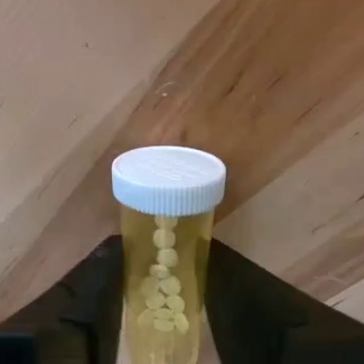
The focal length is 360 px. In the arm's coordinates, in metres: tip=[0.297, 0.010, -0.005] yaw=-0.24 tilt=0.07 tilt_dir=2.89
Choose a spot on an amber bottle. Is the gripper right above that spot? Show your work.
Amber bottle: at (163, 263)
Spot straight below the gripper: (167, 256)
Gap right in the picture ≈ -0.002 m
Gap up in the picture ≈ 0.007 m
Picture right, in the arm's axes = (cos(yaw), sin(yaw)) = (cos(-0.24), sin(-0.24)) = (0.971, -0.238)
Picture up, in the arm's axes = (-sin(yaw), cos(yaw)) = (0.238, 0.971)
Move = gap right * picture right + gap up * picture up = -0.002 * (0.971, -0.238) + 0.007 * (0.238, 0.971) = (0.000, 0.007) m
Goal = tip + move = (0.297, 0.010) + (0.000, 0.007) = (0.297, 0.017) m
Distance to move = sqrt(0.000^2 + 0.007^2) = 0.007 m
Lined up (within 0.02 m)? 0.007 < 0.02, so yes
